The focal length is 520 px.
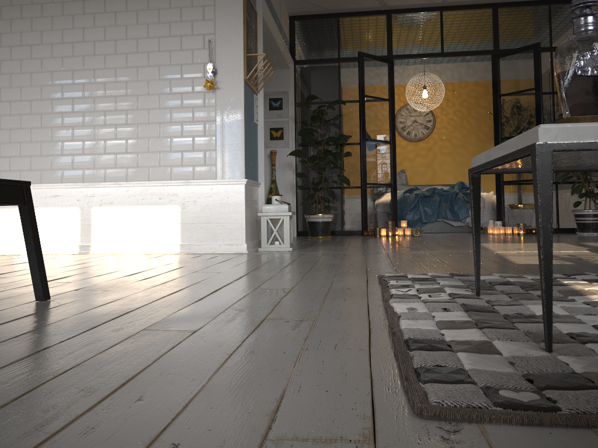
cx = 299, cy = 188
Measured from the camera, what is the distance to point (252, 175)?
14.7 ft

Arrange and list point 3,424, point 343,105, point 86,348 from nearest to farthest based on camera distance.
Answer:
point 3,424 < point 86,348 < point 343,105

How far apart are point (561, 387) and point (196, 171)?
3.59 m

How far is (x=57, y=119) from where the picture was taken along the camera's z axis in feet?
14.3

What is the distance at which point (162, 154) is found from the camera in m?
4.25

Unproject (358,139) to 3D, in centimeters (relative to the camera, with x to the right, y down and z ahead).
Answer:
(79, -66, 686)

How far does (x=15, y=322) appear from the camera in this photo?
159 cm

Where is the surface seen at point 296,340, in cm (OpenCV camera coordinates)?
(-1, 38, 130)

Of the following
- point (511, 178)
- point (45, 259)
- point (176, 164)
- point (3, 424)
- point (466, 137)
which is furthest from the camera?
point (466, 137)

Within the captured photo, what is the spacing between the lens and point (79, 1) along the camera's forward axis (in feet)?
14.4

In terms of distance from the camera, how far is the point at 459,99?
9320mm

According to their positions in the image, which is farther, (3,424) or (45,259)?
(45,259)

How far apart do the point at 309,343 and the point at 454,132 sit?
863 centimetres

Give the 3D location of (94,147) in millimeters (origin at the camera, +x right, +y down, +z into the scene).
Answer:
(-1713, -347, 4324)

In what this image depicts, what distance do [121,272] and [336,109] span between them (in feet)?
14.8

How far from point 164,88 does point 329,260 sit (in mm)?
2028

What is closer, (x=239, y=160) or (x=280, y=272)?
(x=280, y=272)

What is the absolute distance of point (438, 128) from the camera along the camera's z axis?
9.35 metres

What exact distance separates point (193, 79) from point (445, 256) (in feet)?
7.96

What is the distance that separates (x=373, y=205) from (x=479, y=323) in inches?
203

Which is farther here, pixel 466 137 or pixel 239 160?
pixel 466 137

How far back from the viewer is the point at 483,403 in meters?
0.81

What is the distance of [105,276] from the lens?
2714 mm
